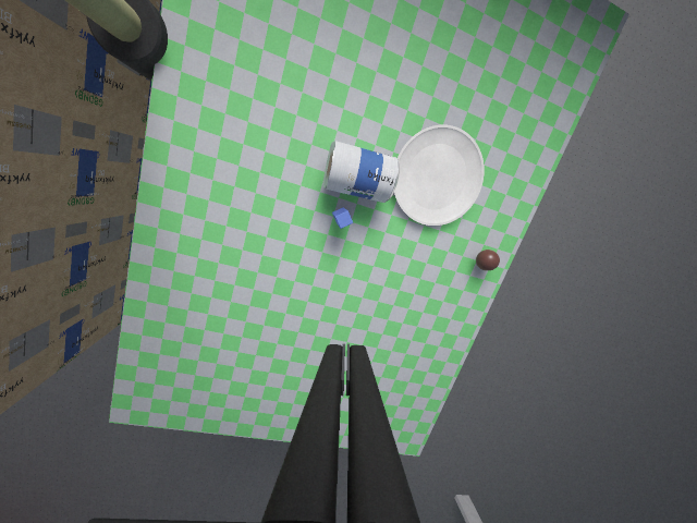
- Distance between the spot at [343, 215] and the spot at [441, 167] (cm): 21.1
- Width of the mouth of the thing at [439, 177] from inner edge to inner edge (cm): 16.5
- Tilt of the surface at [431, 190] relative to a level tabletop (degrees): 0
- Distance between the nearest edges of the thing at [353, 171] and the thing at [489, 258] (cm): 22.6
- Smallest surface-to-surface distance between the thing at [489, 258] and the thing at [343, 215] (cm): 27.0
